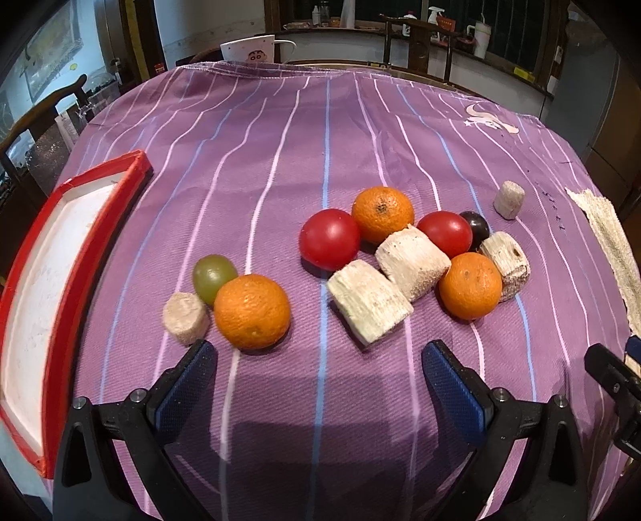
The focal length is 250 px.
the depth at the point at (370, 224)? 12.4 cm.
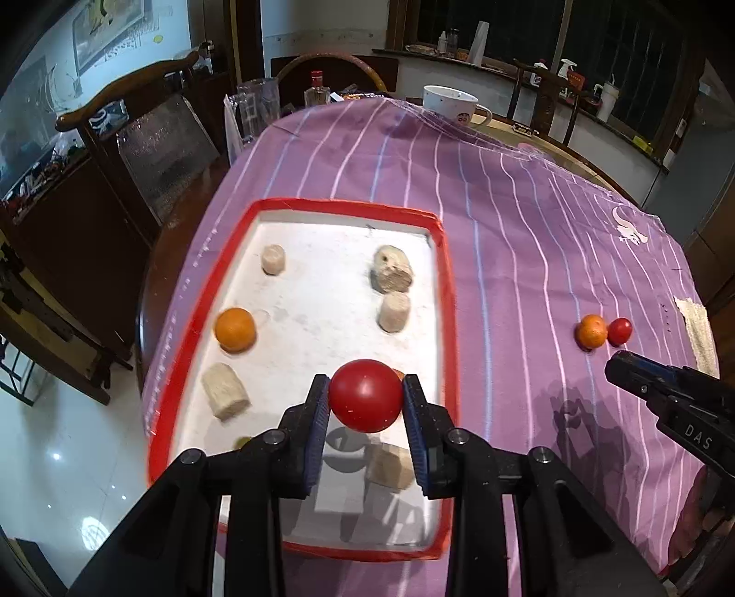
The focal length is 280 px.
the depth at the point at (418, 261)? 27.5 cm.
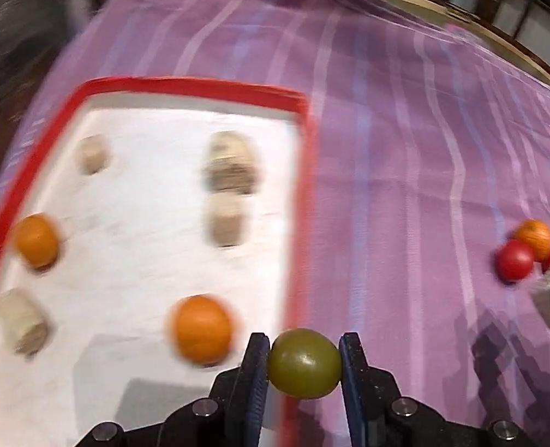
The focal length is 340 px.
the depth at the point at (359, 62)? 33.6 cm.
